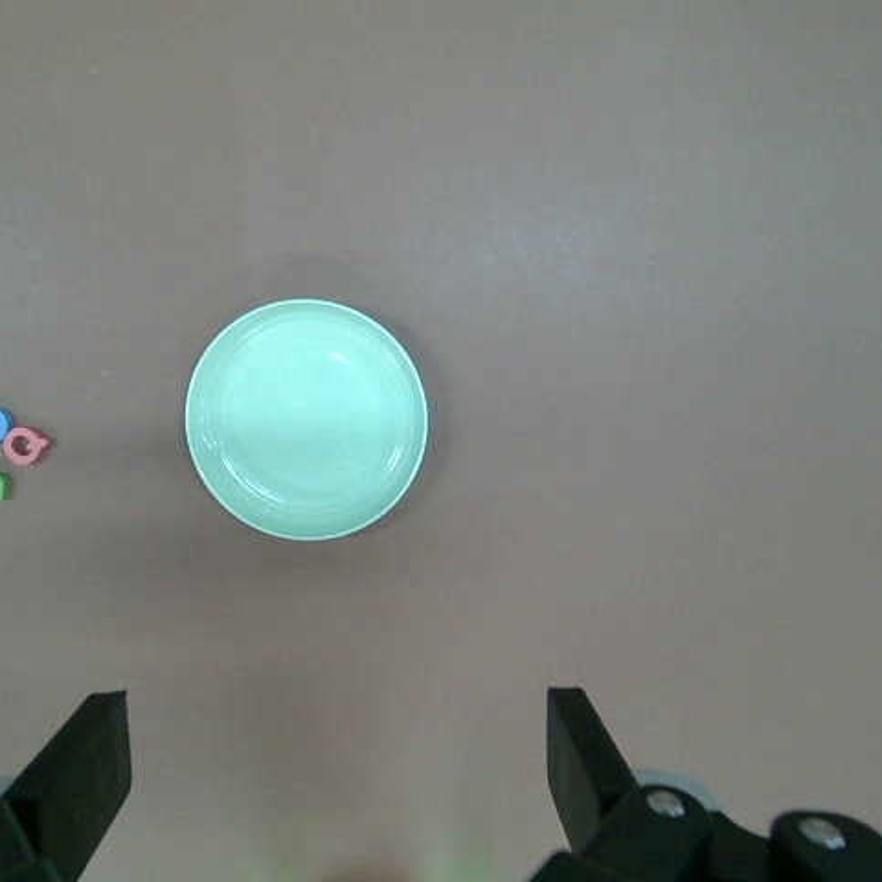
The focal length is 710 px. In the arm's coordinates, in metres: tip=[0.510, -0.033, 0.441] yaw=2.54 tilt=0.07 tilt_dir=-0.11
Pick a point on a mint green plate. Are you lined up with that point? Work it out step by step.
Mint green plate: pixel (304, 405)
Where the gripper would land: (399, 437)
Offset right in the image ≈ -0.079 m
Offset up in the image ≈ 0.027 m
Image right, in the arm's axes = (cos(yaw), sin(yaw)) = (cos(2.54), sin(2.54)) = (-0.824, 0.566)
Image up, in the arm's axes = (-sin(yaw), cos(yaw)) = (-0.566, -0.824)
Move = offset right * image right + offset up * image up = -0.079 * (-0.824, 0.566) + 0.027 * (-0.566, -0.824) = (0.050, -0.067) m
Goal = tip + move = (0.510, -0.033) + (0.050, -0.067) = (0.560, -0.100) m
Distance to move = sqrt(0.050^2 + (-0.067)^2) = 0.084 m
Lined up (within 0.02 m)? 0.084 >= 0.02, so no
